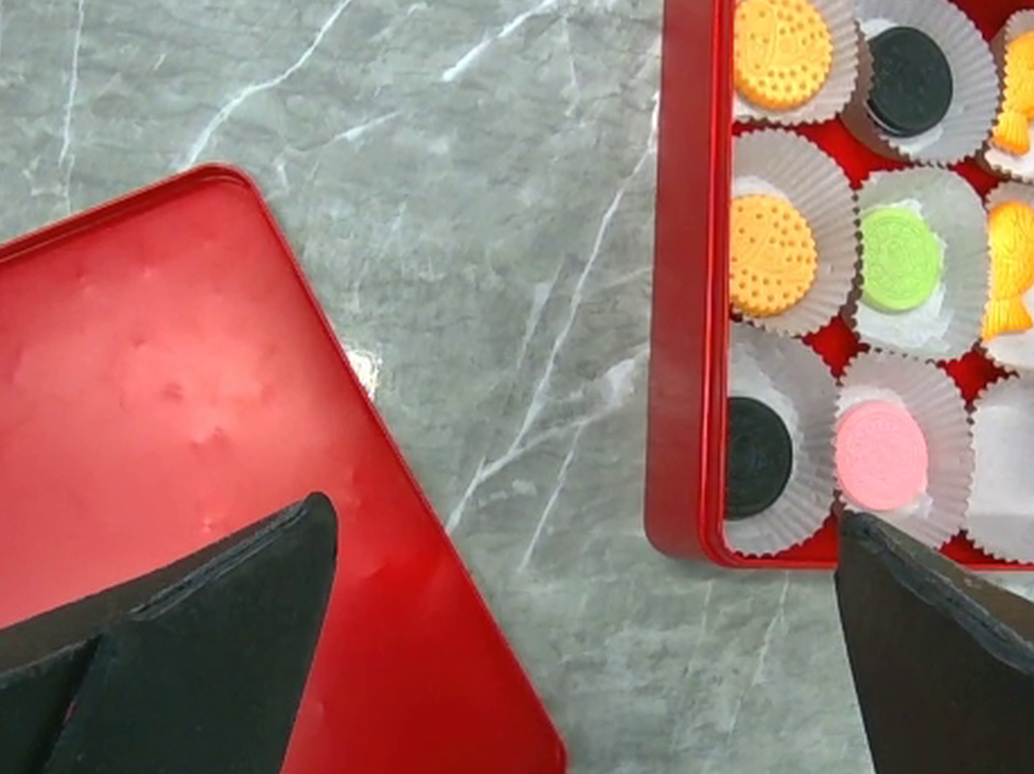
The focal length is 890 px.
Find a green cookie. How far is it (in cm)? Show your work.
Position in the image: (899, 244)
Edges: (899, 208), (903, 309)
Size in the image = √((903 − 899)² + (309 − 208)²) = 101 px
Actual size ≈ 4.3 cm
Distance from the camera = focal length × actual size ÷ size in the image = 890 × 4.3 ÷ 101 = 37.9 cm
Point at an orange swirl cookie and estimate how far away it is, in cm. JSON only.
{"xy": [784, 41], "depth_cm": 35.7}
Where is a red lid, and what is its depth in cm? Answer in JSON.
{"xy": [127, 382], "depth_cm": 28.9}
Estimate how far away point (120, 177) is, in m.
0.29
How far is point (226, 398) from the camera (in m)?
0.30
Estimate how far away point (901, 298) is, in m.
0.37
